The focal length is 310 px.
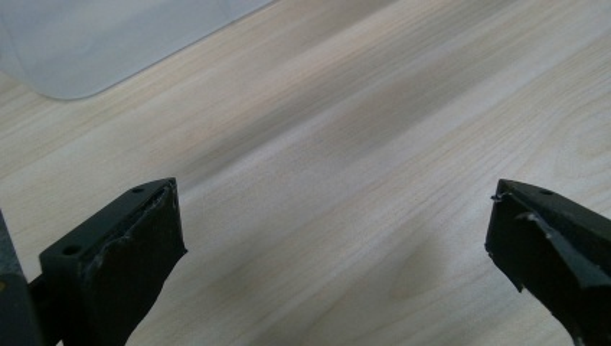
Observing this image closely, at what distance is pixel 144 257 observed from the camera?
0.07 m

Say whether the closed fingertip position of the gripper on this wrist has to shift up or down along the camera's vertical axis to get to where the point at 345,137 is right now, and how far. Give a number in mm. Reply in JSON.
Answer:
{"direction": "up", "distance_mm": 22}

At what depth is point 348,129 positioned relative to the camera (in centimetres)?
13.1

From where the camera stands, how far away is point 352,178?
0.412 feet

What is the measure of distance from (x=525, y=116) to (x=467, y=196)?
1.77 inches

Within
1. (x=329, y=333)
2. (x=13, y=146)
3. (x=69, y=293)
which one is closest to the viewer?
(x=69, y=293)

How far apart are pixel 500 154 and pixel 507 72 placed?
0.128ft

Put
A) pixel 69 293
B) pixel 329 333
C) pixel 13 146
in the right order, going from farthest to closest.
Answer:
pixel 13 146, pixel 329 333, pixel 69 293

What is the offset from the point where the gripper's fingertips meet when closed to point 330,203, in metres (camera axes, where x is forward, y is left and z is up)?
(0.010, 0.000, -0.005)

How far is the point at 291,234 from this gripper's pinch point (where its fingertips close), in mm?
23

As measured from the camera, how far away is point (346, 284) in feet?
0.38

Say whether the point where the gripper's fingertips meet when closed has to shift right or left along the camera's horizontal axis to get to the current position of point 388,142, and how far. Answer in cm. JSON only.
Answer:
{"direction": "right", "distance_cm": 2.5}

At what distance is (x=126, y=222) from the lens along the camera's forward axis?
69 mm

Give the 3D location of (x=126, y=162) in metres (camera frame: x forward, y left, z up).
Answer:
(0.129, 0.075, 0.005)

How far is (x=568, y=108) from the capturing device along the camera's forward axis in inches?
5.18

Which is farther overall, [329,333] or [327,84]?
[327,84]

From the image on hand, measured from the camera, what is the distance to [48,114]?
0.445 feet

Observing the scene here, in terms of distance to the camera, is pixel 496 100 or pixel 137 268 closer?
pixel 137 268

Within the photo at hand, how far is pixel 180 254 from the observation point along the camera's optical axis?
9.3cm

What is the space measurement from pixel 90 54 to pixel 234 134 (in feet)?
0.26

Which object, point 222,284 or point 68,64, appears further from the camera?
point 68,64

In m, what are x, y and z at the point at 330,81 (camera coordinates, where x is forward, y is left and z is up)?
(0.137, -0.011, 0.040)

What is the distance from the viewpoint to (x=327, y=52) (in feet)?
0.46

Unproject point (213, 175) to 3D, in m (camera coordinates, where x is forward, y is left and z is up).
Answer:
(0.127, 0.037, -0.001)

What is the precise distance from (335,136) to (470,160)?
5.6 centimetres

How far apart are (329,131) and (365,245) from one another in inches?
1.89

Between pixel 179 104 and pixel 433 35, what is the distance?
0.386 ft
